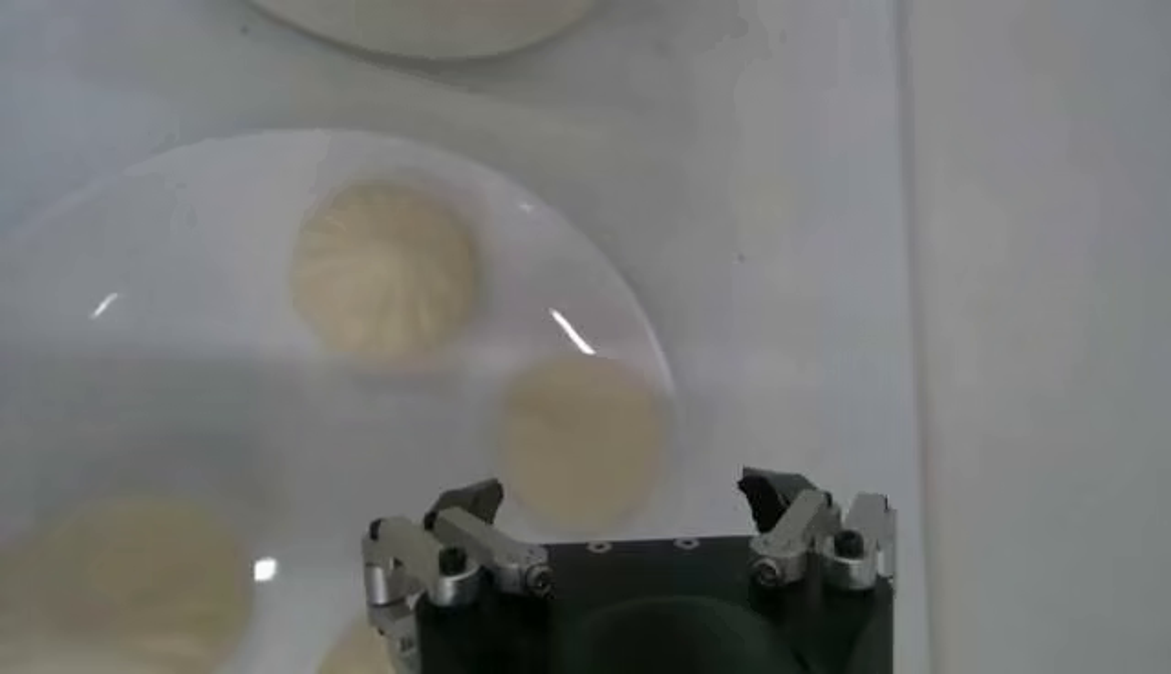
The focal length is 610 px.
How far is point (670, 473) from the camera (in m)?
0.34
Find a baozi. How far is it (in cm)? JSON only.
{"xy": [386, 273], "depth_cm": 28.1}
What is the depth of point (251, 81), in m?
0.28
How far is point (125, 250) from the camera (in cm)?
23.6
